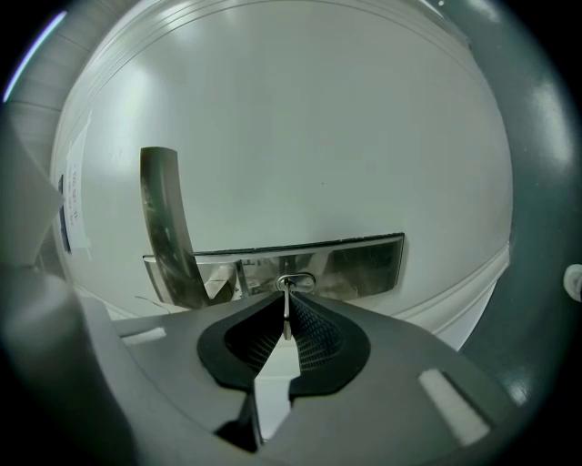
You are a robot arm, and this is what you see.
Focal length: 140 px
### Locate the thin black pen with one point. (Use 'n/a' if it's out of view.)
n/a

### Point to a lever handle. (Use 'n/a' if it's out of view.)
[162, 214]

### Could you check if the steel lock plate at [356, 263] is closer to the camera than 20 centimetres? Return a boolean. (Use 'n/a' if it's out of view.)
True

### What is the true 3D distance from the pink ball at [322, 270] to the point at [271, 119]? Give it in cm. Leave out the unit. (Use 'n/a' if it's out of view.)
n/a

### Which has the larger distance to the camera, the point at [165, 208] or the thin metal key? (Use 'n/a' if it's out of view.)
thin metal key

